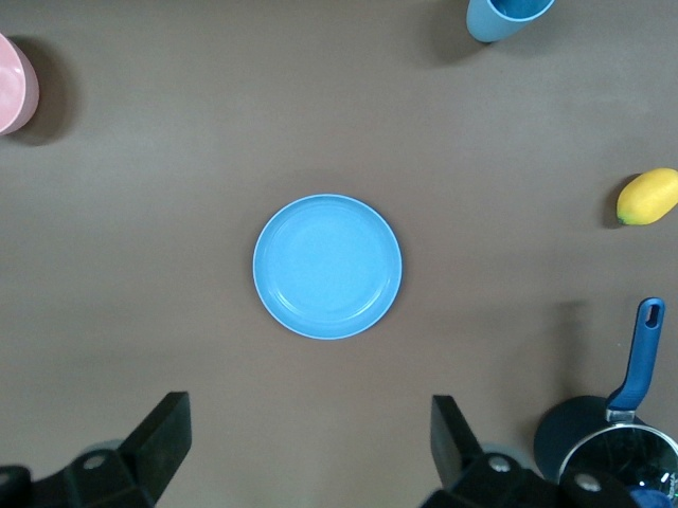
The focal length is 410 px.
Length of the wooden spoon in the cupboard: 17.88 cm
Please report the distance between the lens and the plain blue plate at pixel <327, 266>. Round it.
22 in.
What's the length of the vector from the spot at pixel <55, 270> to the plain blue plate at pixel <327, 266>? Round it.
15 in.
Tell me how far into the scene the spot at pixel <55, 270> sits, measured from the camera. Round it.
22 in.
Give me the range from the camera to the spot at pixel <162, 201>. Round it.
22 in.
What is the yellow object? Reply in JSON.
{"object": "lemon"}
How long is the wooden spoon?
17.88 cm
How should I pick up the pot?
Grip it by its handle
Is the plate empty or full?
Empty
